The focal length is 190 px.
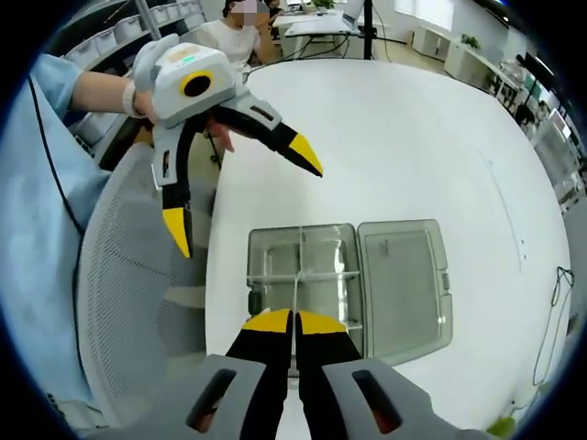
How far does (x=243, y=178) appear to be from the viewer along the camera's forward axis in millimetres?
300

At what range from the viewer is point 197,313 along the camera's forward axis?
0.26m

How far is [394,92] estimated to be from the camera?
0.36m

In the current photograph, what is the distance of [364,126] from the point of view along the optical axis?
0.32 meters

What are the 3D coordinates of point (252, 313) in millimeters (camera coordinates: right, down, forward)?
(-43, 92, 184)

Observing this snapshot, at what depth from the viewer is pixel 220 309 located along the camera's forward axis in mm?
225

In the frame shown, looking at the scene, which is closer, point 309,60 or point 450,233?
point 450,233

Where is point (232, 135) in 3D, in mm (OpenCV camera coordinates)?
(-125, -181, 350)

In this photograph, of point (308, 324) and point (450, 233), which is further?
point (450, 233)

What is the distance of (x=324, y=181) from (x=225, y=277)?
194 millimetres

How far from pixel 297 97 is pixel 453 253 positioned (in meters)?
0.43

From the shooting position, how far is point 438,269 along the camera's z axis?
0.599 ft

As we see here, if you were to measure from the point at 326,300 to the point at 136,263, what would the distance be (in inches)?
10.11

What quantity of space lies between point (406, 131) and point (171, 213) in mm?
402

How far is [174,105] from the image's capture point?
113mm

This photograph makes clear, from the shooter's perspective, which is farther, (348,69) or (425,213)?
(348,69)

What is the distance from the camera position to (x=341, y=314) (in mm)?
206

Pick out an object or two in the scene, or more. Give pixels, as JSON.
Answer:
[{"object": "thin clear plastic divider", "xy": [293, 297]}]
